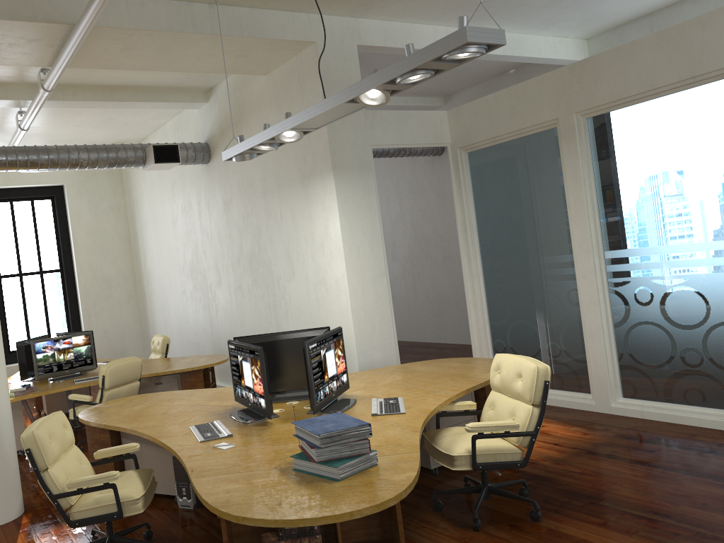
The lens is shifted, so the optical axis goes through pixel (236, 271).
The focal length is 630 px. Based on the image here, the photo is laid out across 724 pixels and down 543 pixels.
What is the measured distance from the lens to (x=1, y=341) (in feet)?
17.8

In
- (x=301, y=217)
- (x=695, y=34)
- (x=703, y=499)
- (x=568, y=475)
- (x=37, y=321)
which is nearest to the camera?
(x=703, y=499)

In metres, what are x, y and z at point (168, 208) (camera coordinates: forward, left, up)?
(10.76, 1.17, 1.07)

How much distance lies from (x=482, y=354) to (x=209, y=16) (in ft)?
15.9

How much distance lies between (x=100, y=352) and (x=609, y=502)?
9.66 m

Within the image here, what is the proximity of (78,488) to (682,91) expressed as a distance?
5.73 m

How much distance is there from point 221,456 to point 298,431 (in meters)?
0.60

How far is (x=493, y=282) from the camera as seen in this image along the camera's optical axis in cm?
723

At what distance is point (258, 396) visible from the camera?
14.8ft

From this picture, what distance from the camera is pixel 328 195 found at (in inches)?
265

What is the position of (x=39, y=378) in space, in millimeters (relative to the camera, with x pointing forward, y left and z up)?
(7946, 2494, -1357)

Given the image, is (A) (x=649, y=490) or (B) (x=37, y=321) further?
(B) (x=37, y=321)

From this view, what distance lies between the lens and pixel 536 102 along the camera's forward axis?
21.0 feet

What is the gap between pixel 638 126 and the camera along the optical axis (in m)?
5.64

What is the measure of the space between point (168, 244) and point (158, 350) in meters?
2.22

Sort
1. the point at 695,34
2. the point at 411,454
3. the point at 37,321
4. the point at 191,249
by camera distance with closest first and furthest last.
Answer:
the point at 411,454, the point at 695,34, the point at 191,249, the point at 37,321

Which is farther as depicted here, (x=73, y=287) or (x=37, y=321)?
(x=37, y=321)

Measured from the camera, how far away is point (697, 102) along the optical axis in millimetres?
5214

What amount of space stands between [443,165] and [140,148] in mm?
5758

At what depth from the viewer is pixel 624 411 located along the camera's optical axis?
5.97 metres

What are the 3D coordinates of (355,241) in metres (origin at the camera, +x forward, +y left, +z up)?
(6.71, -1.27, 0.32)

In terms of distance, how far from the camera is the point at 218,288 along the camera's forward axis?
9.40 meters
